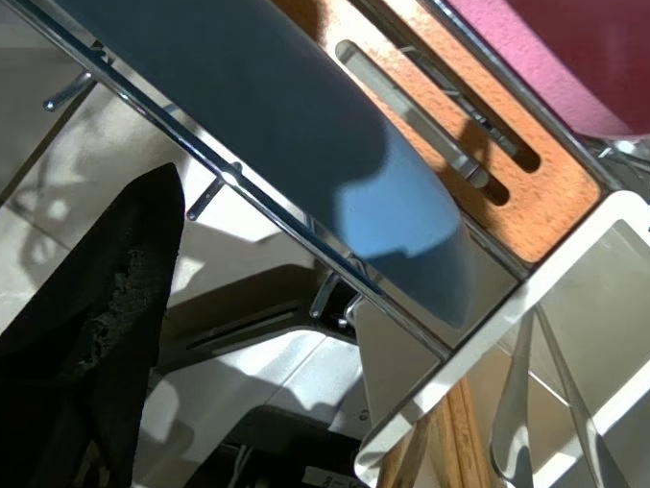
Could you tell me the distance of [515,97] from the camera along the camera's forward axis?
215 mm

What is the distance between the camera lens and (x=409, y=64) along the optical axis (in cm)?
21.5

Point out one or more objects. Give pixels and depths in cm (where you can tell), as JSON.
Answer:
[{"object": "white utensil cup", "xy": [524, 305]}, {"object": "slotted wooden strip", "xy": [435, 81], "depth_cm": 21.6}, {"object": "blue plate", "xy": [225, 70]}, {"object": "silver fork", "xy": [522, 427]}, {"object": "pink bowl", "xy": [589, 3]}]

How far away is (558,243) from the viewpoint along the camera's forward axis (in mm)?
235

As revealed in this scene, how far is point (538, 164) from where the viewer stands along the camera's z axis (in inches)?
8.85
